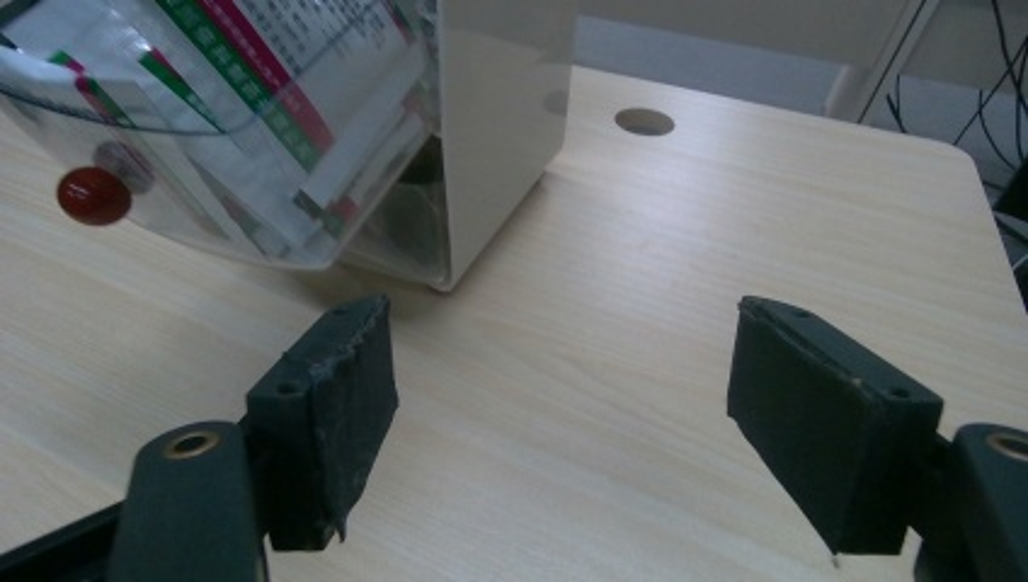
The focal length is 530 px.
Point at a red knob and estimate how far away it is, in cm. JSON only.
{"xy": [95, 197], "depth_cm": 14.9}
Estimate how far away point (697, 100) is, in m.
0.467
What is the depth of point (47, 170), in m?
0.362
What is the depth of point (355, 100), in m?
0.158
